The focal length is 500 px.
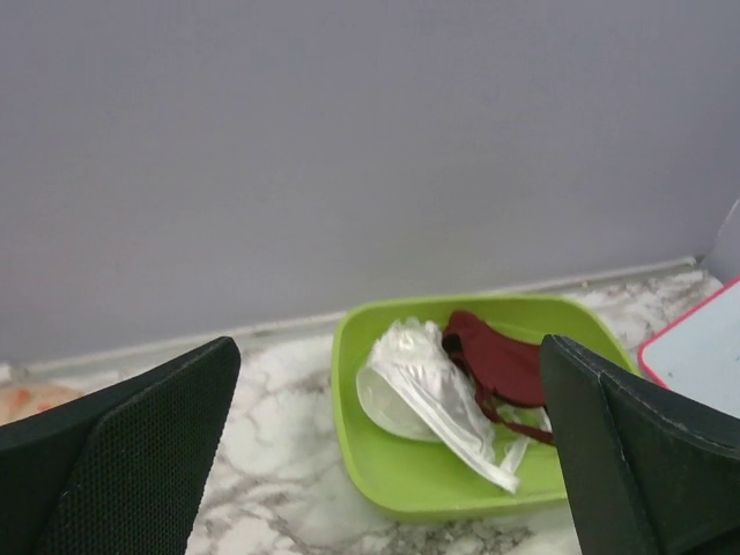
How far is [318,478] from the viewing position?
0.54 m

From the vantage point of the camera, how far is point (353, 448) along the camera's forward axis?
542mm

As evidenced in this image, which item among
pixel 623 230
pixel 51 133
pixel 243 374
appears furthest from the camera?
pixel 623 230

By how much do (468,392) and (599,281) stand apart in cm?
41.6

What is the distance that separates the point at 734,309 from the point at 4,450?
76.9 cm

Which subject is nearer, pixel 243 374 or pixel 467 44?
pixel 467 44

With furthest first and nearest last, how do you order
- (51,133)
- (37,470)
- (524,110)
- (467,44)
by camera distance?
(524,110) → (467,44) → (51,133) → (37,470)

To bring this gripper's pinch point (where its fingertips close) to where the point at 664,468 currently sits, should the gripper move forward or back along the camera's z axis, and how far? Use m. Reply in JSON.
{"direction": "back", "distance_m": 0.074}

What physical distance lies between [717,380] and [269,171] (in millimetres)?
599

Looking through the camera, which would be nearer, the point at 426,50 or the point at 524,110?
the point at 426,50

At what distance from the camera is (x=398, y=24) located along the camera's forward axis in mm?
506

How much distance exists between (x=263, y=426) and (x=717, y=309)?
23.86 inches

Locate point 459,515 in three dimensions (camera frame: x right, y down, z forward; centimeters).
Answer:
(8.9, 23.5, 48.4)

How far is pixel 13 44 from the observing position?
0.44 m

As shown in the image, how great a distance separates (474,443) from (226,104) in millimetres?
434

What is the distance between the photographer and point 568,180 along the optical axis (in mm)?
699

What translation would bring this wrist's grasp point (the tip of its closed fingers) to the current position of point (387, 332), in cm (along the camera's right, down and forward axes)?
(1.8, 4.9, 48.1)

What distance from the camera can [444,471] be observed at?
0.55 metres

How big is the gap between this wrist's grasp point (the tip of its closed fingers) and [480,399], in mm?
421

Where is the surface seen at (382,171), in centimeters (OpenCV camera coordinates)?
(1.6, -12.8, 60.9)

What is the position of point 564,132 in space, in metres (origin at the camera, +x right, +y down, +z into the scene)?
(0.257, -0.192, 0.642)

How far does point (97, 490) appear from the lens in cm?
8.4

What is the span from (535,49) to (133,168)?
455mm

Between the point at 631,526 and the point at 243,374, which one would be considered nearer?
the point at 631,526

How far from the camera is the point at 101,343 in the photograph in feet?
2.17

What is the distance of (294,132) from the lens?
55.0cm

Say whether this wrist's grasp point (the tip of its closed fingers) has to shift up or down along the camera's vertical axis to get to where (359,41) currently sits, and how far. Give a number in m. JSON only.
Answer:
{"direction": "up", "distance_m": 0.258}
